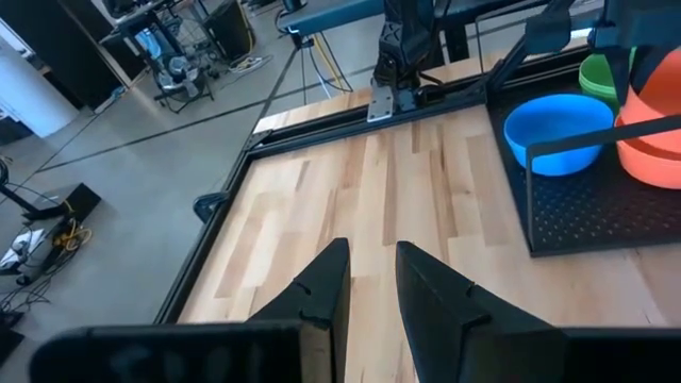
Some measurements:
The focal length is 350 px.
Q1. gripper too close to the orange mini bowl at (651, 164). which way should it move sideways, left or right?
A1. Left.

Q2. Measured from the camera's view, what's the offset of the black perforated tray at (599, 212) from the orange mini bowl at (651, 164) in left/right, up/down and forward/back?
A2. 3.6 centimeters left, 5.2 centimeters down, 2.7 centimeters forward.

